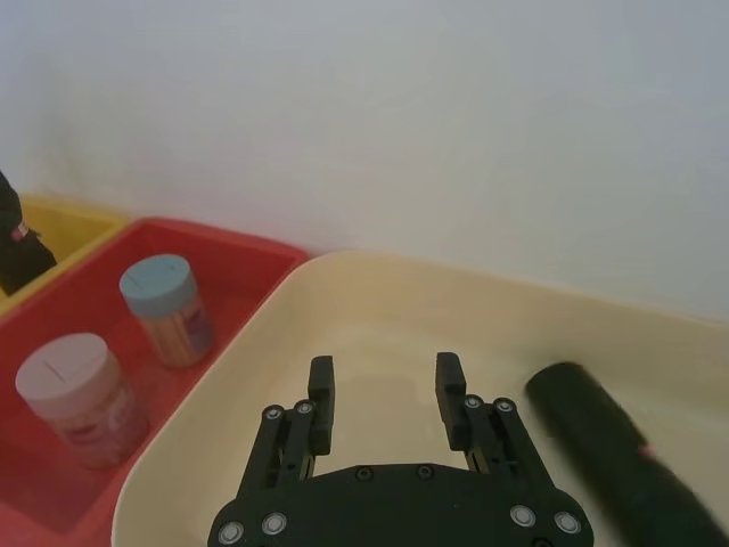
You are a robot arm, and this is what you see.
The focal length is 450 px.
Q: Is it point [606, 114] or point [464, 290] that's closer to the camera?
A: point [606, 114]
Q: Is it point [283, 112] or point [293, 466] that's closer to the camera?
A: point [293, 466]
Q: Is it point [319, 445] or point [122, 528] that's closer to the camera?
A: point [319, 445]
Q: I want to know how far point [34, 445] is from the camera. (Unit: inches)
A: 12.1 inches
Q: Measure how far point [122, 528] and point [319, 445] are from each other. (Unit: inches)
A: 4.7 inches
